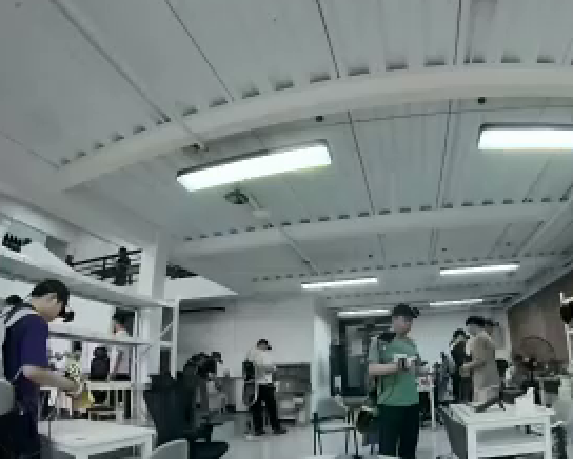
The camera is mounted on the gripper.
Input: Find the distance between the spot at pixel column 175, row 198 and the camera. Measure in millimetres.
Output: 3400 millimetres.
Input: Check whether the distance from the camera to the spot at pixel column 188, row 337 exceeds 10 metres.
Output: No.
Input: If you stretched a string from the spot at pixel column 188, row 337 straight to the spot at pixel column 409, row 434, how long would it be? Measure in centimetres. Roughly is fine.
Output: 404 centimetres.
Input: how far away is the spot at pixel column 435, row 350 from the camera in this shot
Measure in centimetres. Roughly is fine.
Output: 399 centimetres.
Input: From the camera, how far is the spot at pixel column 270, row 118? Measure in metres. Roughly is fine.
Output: 2.09 metres.
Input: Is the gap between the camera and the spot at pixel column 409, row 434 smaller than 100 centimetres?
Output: No.
